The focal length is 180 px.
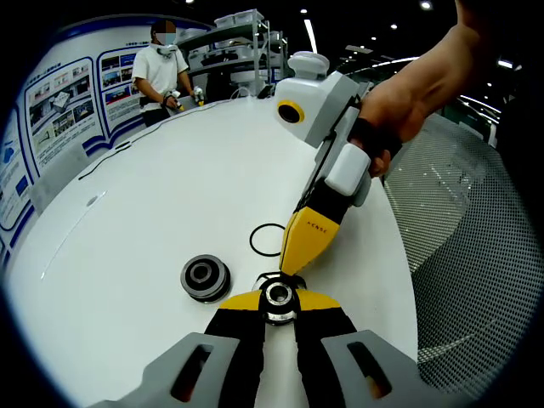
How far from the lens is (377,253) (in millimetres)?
163

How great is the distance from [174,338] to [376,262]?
0.200 metres

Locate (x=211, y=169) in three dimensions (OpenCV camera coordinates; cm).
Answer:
(-11.8, -7.1, 31.0)

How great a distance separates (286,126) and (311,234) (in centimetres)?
11.4

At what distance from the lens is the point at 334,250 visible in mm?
171

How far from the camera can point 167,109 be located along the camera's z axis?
1055mm

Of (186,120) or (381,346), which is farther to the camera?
(186,120)

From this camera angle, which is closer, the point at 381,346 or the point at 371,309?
the point at 381,346

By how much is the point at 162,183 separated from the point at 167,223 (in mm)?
124

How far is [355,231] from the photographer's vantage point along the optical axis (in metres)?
0.188

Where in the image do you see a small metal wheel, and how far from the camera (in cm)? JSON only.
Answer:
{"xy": [279, 294], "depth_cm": 12.8}

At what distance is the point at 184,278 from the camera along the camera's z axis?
130 millimetres

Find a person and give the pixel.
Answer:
[157,71]

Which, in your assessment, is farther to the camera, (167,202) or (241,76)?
(241,76)

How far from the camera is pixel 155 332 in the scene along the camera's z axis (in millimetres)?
102

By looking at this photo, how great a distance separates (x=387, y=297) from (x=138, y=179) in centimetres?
46.6

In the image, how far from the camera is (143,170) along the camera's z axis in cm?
34.4

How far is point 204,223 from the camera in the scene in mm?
205

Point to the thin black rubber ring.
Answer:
[268,240]

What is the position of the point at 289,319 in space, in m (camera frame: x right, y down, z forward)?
(0.010, 0.079, 0.111)
